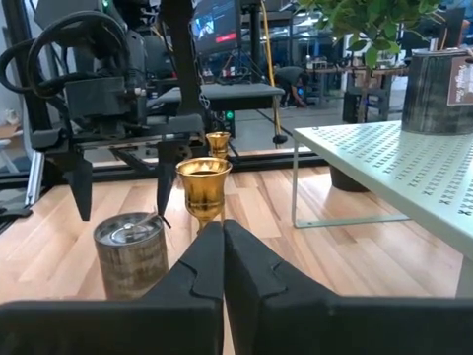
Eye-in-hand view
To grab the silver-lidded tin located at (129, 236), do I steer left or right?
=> To line up with the silver-lidded tin located at (129, 236), the gripper must shift left.
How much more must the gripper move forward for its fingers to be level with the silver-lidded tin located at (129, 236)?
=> In the gripper's forward direction, the gap from the tips to the silver-lidded tin located at (129, 236) measures 0.196 meters.
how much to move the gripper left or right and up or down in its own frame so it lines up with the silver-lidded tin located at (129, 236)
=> Aligning the claw with the silver-lidded tin located at (129, 236) in the gripper's frame takes 0.076 meters left and 0.117 meters down.
